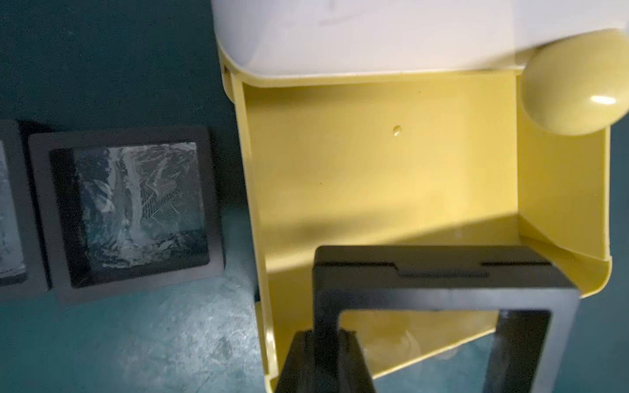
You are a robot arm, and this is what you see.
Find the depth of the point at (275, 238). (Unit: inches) 6.6 in, roughly.
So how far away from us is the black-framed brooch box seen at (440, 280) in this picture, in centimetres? About 8.0 cm from the camera.
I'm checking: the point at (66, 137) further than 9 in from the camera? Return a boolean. false
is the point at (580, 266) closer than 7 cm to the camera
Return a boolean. false
